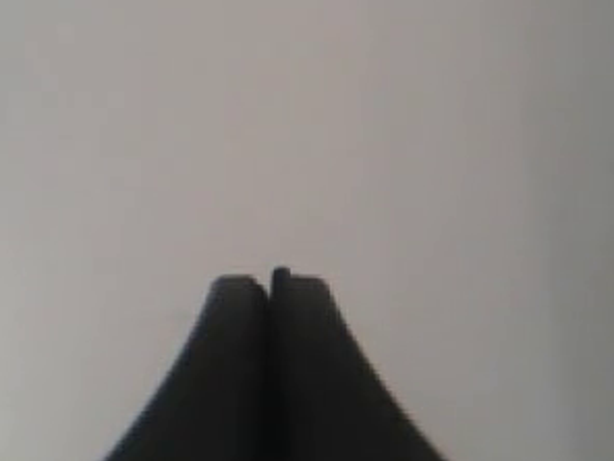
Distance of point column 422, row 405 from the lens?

0.37 m

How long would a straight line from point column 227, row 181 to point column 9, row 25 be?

0.11 m

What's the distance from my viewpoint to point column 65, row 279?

0.38 m

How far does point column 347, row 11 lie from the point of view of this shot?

0.40 m

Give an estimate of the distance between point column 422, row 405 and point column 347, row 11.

0.15 m

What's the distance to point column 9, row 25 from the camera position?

0.40 m

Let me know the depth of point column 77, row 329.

0.37 m

